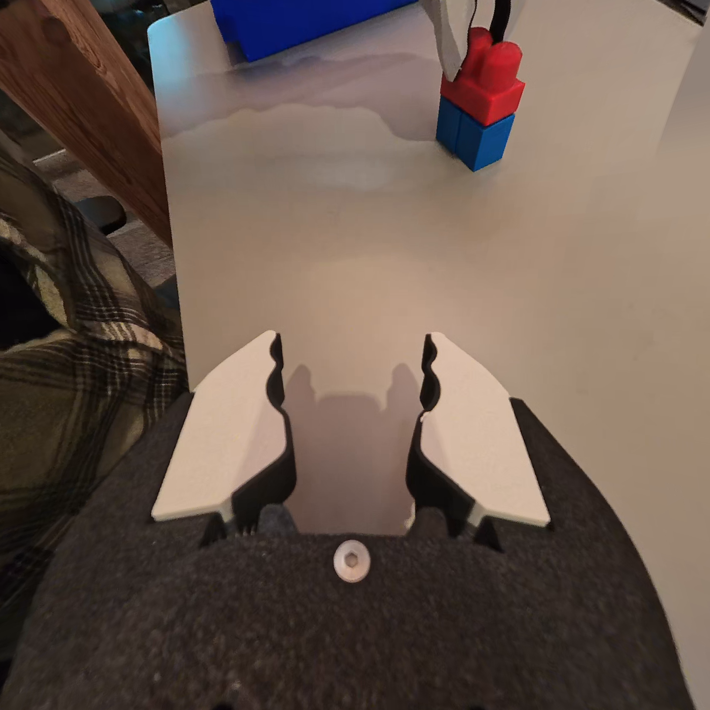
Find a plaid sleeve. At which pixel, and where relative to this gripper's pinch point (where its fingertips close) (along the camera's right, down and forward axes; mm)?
(77, 365), offset (-204, 17, 75)

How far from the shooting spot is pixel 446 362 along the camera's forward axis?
10.6 cm

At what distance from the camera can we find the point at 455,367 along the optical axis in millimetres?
103

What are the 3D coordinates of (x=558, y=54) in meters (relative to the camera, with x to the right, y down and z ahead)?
(0.219, -0.322, 0.319)

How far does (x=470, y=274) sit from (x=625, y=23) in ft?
1.18

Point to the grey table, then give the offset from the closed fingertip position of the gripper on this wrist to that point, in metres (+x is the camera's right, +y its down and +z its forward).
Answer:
(345, 249), offset (-0.008, -0.086, 0.127)

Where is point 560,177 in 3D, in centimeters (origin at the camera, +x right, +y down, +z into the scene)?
(18.1, -15.6, 26.3)

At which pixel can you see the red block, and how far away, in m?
[486,90], 0.229 m

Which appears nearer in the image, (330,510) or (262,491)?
(262,491)

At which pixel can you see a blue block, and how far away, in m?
(476, 134), 0.255 m

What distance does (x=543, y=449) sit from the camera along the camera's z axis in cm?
7.4

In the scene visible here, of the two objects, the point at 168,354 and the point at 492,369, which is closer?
the point at 492,369

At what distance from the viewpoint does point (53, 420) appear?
20.0cm

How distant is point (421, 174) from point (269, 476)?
31.2 cm

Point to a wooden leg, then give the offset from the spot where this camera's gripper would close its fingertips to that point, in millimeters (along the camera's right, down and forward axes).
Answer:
(88, 100), offset (-499, -468, 414)

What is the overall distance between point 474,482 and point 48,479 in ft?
0.88

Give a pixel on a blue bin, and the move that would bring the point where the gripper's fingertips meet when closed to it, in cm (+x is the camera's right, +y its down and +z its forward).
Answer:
(292, 23), offset (-8.0, -41.5, 23.7)

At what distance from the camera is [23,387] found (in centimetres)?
18.7

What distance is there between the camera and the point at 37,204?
235 millimetres

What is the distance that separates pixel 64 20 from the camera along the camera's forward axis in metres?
0.48

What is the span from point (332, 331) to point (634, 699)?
0.727ft

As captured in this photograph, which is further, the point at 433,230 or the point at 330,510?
the point at 433,230

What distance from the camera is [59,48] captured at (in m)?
0.49
